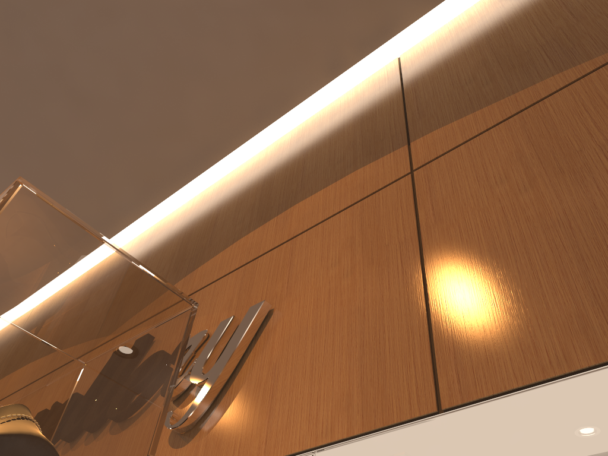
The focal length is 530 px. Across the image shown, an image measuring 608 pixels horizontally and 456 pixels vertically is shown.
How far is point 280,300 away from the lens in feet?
5.14

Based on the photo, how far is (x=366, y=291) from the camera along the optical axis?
1332 millimetres

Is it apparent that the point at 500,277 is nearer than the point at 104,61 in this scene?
Yes

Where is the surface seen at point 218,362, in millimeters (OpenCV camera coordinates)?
(-243, 384, 1504)

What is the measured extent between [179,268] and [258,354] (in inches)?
34.3

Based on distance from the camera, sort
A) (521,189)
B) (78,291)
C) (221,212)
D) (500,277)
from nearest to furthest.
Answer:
(78,291), (500,277), (521,189), (221,212)

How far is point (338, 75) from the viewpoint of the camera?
211cm

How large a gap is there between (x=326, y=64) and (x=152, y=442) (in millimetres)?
1619

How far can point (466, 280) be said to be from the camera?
1135 millimetres

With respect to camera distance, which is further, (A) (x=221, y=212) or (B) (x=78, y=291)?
(A) (x=221, y=212)

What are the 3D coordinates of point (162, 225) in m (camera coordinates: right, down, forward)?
(-0.73, -0.01, 2.72)

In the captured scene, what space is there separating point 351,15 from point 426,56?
0.32 metres

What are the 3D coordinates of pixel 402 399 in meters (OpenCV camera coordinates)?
(0.20, 0.34, 1.05)

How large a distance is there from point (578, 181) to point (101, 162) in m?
2.09

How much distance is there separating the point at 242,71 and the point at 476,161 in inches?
44.5

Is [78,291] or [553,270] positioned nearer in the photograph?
[78,291]

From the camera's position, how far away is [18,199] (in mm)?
843

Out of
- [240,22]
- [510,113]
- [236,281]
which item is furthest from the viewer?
[240,22]

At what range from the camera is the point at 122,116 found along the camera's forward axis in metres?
2.32

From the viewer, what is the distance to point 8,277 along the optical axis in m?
0.77

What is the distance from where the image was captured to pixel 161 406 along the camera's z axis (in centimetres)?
88

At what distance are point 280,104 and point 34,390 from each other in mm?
1684

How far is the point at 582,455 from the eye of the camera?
0.78 meters
